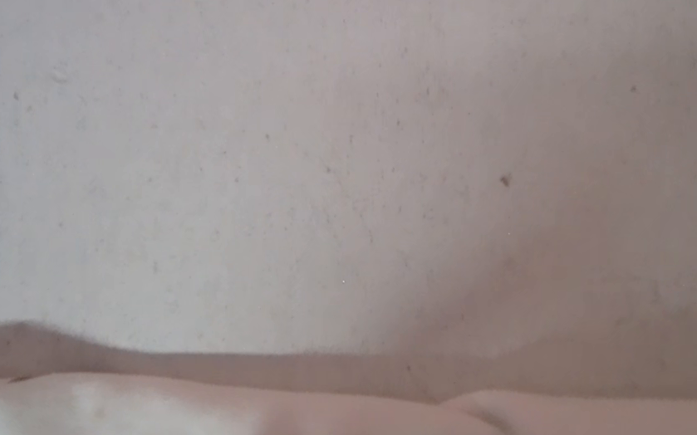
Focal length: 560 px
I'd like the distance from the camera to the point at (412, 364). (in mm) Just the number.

117

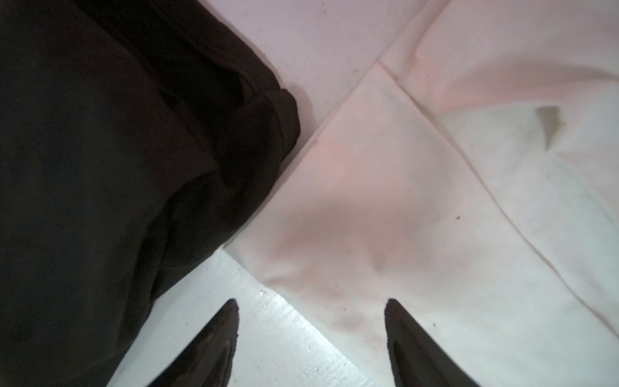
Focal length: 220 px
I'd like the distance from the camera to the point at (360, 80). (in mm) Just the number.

101

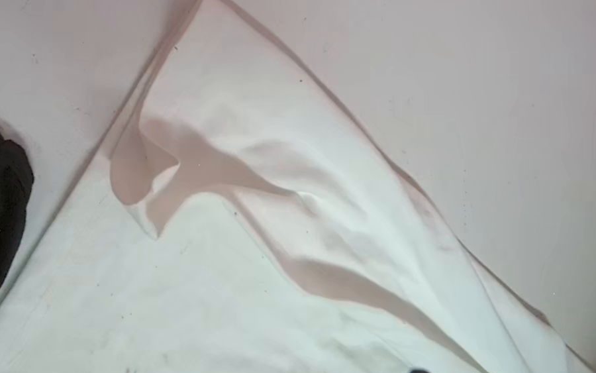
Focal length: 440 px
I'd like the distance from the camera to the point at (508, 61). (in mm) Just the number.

392

